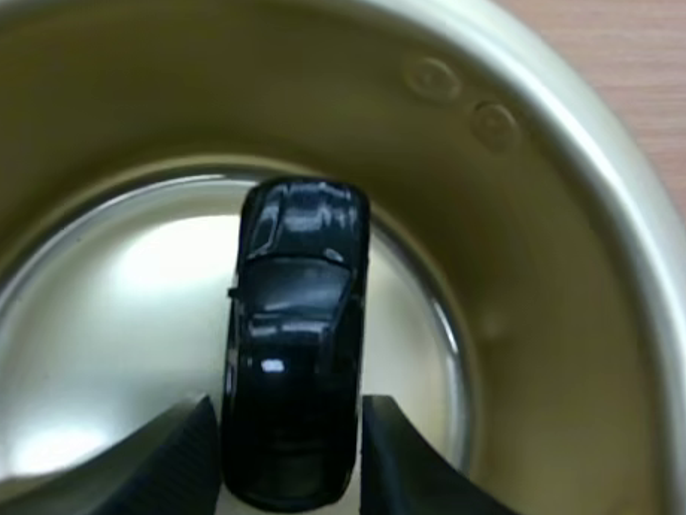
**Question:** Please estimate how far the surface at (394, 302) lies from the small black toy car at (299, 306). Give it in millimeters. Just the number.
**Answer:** 53

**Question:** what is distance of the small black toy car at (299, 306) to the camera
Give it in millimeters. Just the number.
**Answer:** 106

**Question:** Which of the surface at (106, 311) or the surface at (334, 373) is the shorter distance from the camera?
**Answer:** surface at (334, 373)

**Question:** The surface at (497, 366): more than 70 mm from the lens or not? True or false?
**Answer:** True.

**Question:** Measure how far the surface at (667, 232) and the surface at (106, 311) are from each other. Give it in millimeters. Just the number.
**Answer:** 122

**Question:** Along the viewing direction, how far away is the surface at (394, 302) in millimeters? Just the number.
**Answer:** 154

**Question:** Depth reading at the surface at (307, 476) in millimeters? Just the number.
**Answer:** 111

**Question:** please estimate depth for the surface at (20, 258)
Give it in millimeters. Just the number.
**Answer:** 134

